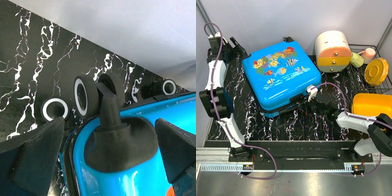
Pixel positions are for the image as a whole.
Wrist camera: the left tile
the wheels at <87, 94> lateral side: left
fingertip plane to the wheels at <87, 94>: 36mm
